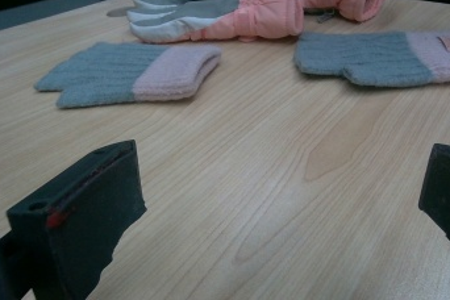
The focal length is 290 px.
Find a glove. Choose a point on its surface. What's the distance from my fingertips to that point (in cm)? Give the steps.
Where the fingertips would meet: at (278, 161), depth ≈ 11.4 cm
Glove: at (125, 73), depth ≈ 25.2 cm
Forward = object depth − fingertip depth = 25.2 − 11.4 = 13.8 cm
Right of the fingertips ≈ -12.3 cm
Down from the fingertips ≈ -6.9 cm
Straight-line distance = √(forward² + right² + down²) = √(13.8² + (-12.3)² + (-6.9)²) = 19.7 cm
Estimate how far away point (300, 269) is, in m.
0.126
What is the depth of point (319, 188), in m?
0.159
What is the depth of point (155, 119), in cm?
21.6
